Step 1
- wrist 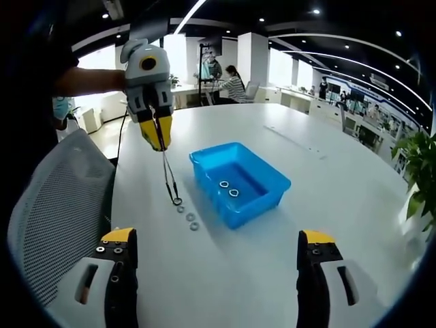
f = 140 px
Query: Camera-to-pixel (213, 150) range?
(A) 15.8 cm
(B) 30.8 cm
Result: (B) 30.8 cm
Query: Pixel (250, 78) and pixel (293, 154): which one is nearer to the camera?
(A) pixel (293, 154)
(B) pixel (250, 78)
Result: (A) pixel (293, 154)
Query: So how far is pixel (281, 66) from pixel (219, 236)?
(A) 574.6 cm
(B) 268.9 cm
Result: (A) 574.6 cm
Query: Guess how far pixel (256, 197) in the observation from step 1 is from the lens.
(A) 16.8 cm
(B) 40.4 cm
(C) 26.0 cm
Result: (C) 26.0 cm
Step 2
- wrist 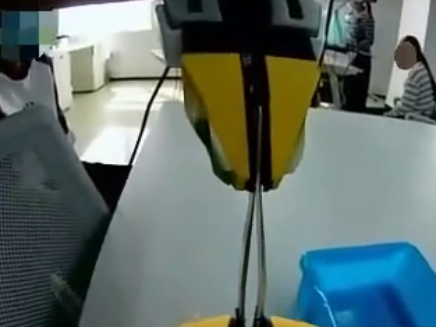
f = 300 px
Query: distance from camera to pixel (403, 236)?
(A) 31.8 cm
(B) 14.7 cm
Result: (A) 31.8 cm
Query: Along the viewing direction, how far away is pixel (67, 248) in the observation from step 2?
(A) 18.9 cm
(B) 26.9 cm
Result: (B) 26.9 cm
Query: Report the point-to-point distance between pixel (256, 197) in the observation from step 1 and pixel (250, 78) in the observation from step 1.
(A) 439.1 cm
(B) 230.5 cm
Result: (A) 439.1 cm
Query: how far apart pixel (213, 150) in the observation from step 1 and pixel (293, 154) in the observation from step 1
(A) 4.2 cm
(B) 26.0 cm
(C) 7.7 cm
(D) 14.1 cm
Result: (B) 26.0 cm
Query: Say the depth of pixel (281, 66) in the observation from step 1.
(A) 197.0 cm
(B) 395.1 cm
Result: (B) 395.1 cm
